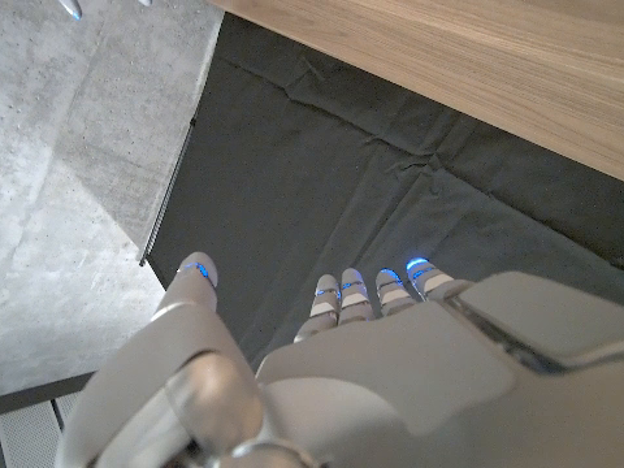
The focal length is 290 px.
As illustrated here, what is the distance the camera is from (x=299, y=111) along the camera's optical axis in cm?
74.7

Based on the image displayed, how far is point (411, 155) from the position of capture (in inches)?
24.08

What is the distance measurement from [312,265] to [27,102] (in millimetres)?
827

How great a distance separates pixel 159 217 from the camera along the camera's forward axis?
106.6cm

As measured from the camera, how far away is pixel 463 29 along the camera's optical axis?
0.353 metres

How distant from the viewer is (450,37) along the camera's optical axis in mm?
375

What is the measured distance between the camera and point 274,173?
78.6cm

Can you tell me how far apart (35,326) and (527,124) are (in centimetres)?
149.5

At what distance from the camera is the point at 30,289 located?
871 mm

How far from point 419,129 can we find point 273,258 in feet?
1.418

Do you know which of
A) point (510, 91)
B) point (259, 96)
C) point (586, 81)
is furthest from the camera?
point (259, 96)

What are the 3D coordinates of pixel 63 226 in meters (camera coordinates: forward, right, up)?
(0.855, -0.828, 0.023)

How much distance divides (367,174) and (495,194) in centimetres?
23.1

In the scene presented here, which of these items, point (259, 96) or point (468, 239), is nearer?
point (468, 239)

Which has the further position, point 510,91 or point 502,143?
point 502,143

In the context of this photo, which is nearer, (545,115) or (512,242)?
(545,115)

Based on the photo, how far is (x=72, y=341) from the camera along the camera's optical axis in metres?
1.097

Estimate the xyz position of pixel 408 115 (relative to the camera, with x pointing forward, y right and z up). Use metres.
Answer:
(0.617, 0.186, 0.216)

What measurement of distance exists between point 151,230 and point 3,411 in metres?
0.849

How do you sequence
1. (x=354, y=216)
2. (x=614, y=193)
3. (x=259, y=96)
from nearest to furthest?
(x=614, y=193), (x=354, y=216), (x=259, y=96)

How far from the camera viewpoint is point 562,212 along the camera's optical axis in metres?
0.516

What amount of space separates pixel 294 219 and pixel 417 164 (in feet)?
0.995

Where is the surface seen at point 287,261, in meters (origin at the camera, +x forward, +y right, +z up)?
(0.750, -0.068, -0.068)
